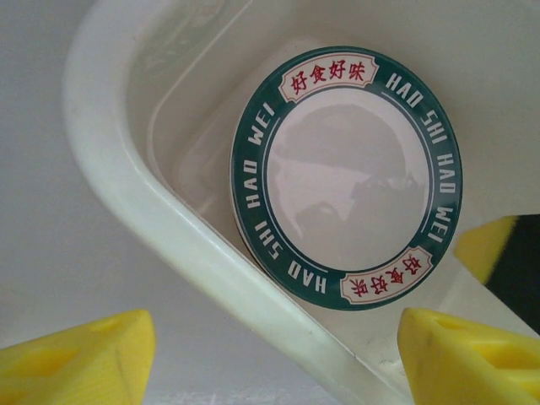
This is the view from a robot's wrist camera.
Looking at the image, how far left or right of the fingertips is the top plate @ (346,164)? Right: 5.4 cm.
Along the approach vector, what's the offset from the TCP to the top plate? ~16.7 cm.
